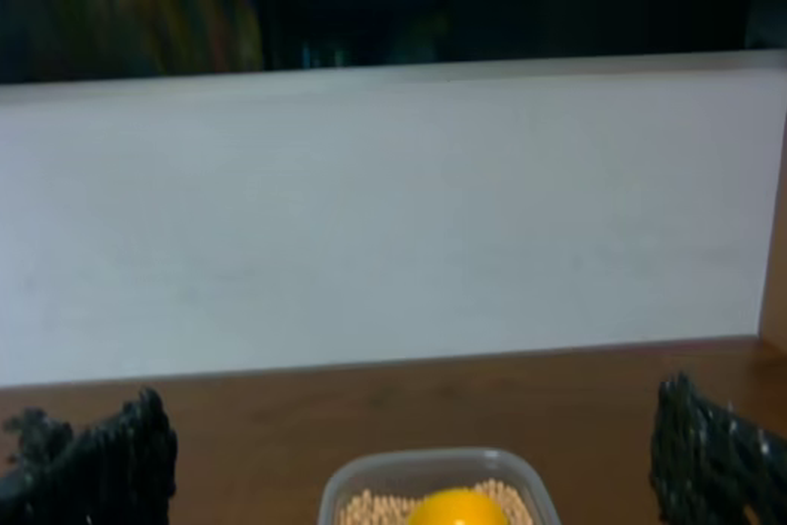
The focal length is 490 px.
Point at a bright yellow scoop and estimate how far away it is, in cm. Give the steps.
Pixel: (456, 513)
Endpoints: (412, 513), (503, 513)
Span in pixels = 503 − 412 = 91 px
Physical span ≈ 6.2 cm
Distance from the camera = focal length × physical span ÷ span in pixels = 490 × 6.2 ÷ 91 = 33.4 cm
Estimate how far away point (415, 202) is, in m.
0.604
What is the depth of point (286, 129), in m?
0.569
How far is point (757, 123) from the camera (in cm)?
60.6
